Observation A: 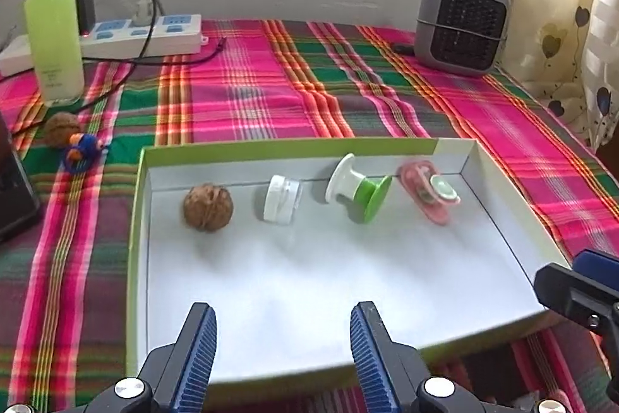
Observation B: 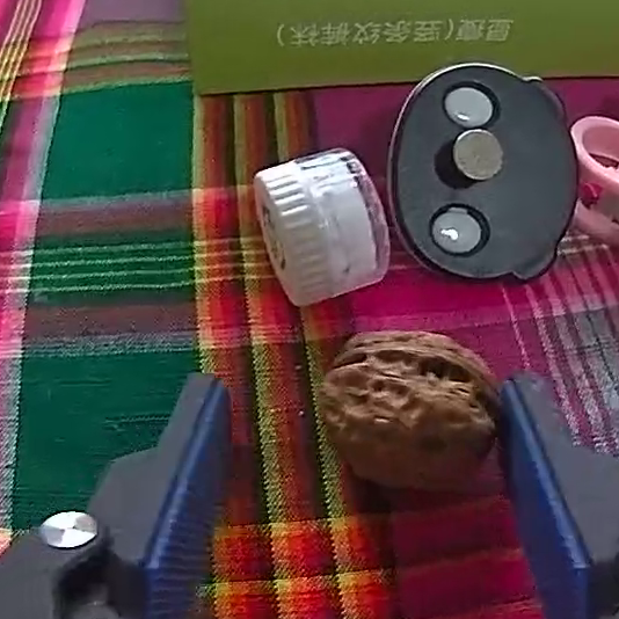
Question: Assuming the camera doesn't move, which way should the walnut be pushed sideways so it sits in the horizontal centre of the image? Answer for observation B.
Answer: left

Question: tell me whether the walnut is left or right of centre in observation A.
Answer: left

